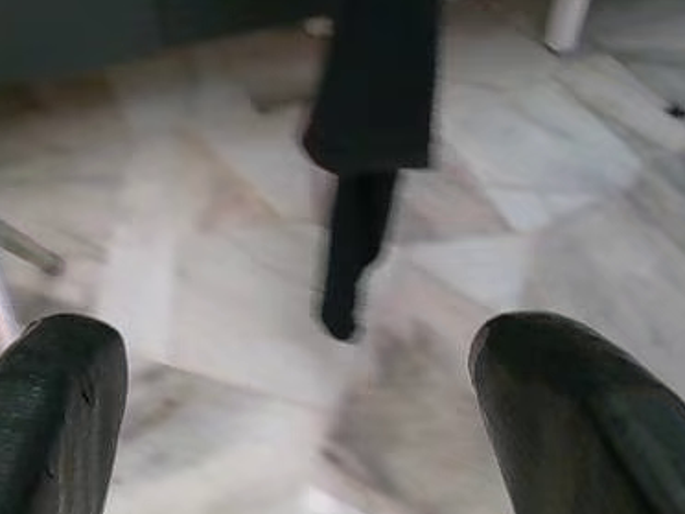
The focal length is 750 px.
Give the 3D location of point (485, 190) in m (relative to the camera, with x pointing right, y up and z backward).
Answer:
(0.216, 0.100, -1.194)

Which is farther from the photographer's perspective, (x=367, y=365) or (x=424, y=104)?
(x=367, y=365)

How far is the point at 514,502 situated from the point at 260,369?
2.866 ft

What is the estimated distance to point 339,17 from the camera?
543 mm

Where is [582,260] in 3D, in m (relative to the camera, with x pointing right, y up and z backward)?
(0.331, -0.007, -1.088)

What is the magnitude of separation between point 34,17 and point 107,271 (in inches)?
14.00

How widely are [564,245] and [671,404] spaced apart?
3.518ft

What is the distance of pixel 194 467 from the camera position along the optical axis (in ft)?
2.80

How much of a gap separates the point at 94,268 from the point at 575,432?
106.1 centimetres

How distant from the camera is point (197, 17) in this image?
3.444 ft

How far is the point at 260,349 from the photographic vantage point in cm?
97.1

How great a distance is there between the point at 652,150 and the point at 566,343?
1275 mm

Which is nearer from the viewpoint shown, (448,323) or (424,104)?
(424,104)

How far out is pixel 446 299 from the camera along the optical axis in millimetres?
1036

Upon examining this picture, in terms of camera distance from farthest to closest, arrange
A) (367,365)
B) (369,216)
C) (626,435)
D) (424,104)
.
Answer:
(367,365) > (369,216) > (424,104) > (626,435)

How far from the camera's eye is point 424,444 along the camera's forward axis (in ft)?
2.90

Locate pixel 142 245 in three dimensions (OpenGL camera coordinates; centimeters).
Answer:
(-29.9, 1.6, -110.1)

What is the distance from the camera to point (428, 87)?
0.60 m

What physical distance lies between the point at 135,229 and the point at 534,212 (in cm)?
60.0

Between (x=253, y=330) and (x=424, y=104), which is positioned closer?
(x=424, y=104)

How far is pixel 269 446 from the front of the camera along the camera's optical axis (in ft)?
2.87

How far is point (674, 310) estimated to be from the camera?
1.03m

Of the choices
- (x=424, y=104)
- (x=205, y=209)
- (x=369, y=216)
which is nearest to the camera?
(x=424, y=104)
